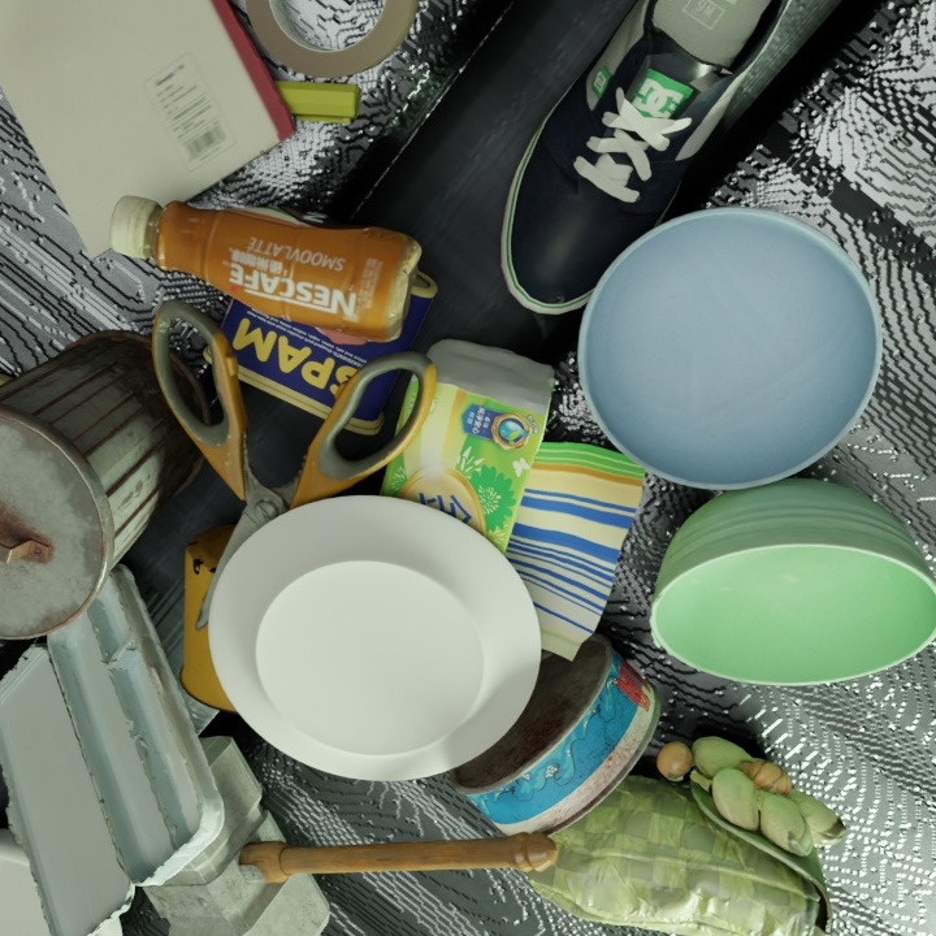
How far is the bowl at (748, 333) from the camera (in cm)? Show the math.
Edge pixels: (576, 348), (882, 348)
Actual size ≈ 16.7 cm
Size in the image = 882 - 576 = 306 px
Focal length ≈ 1190 px
Depth = focal length * actual size / size in the image = 1190 * 16.7 / 306 = 64.9 cm
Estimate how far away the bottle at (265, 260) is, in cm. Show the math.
Edge pixels: (111, 220), (408, 291)
Actual size ≈ 16.6 cm
Size in the image = sqrt((408 - 111)^2 + (291 - 220)^2) = 305 px
Depth = focal length * actual size / size in the image = 1190 * 16.6 / 305 = 64.8 cm
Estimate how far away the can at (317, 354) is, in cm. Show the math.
Edge pixels: (221, 323), (423, 323)
Actual size ≈ 12.0 cm
Size in the image = 423 - 221 = 202 px
Depth = focal length * actual size / size in the image = 1190 * 12.0 / 202 = 70.7 cm
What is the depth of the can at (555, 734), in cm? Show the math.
Edge pixels: (630, 664), (498, 830)
Actual size ≈ 12.9 cm
Size in the image = sqrt((630 - 498)^2 + (830 - 664)^2) = 212 px
Depth = focal length * actual size / size in the image = 1190 * 12.9 / 212 = 72.4 cm
